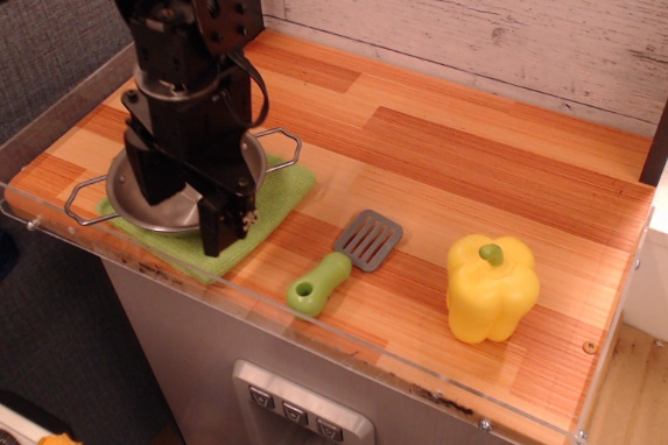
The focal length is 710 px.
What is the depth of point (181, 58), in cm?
31.8
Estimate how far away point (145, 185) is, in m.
0.413
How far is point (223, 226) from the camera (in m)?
0.372
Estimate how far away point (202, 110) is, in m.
0.348
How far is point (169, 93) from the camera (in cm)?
32.9
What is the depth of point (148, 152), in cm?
39.4
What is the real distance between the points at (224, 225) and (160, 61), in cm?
9.4
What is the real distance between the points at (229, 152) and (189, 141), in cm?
2.4
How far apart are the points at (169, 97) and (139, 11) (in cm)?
4.0
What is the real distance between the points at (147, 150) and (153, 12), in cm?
10.3
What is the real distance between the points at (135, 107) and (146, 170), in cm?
3.8
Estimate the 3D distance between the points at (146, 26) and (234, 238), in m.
0.139
